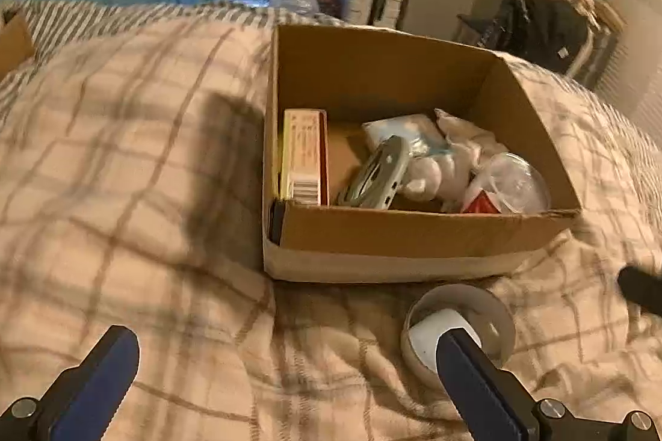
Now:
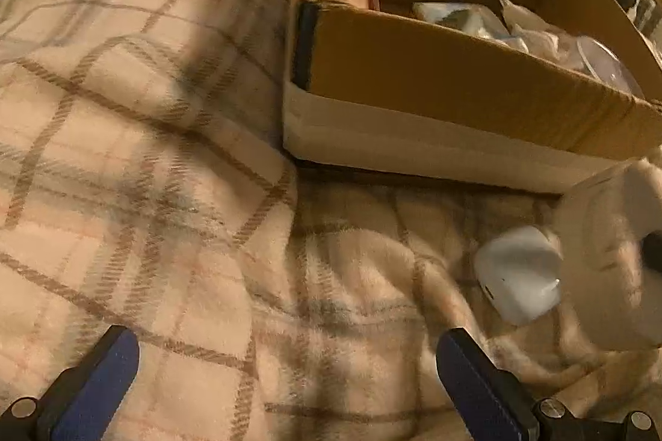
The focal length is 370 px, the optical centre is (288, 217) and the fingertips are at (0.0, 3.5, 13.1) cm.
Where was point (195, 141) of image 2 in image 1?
[203, 275]
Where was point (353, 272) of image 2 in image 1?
[318, 355]
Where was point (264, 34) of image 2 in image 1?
[243, 170]
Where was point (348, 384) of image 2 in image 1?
[319, 429]
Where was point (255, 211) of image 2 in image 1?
[247, 319]
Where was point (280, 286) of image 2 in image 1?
[269, 368]
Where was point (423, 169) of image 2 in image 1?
[365, 279]
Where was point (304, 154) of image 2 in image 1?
[279, 276]
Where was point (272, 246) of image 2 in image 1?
[261, 342]
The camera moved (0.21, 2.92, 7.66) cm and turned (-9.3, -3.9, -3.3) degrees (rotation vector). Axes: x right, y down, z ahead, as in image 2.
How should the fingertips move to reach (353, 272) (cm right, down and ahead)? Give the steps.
In image 1: (318, 355)
Lens distortion: too large to triangulate
Depth by eye ≈ 15.6 cm
Right of the camera = (x - centre x) * depth / focal length = (353 - 288) * 15.6 / 370 = 2.7 cm
Down from the camera = (y - centre y) * depth / focal length = (272 - 217) * 15.6 / 370 = 2.3 cm
From the fingertips = (right, down, depth) - fingertips = (2.7, 2.3, 15.6) - (0.0, 3.5, 13.1) = (2.7, -1.2, 2.5) cm
Is that point where the fingertips would close? no
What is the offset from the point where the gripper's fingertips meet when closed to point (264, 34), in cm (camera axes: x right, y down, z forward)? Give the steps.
In image 1: (243, 170)
Lens distortion: too large to triangulate
Depth by eye ≈ 20.8 cm
Right of the camera ≈ -1.5 cm
Down from the camera ≈ -11.3 cm
From the fingertips = (right, down, depth) - fingertips = (-1.5, -11.3, 20.8) - (0.0, 3.5, 13.1) = (-1.5, -14.8, 7.7) cm
Is that point where the fingertips would close? no
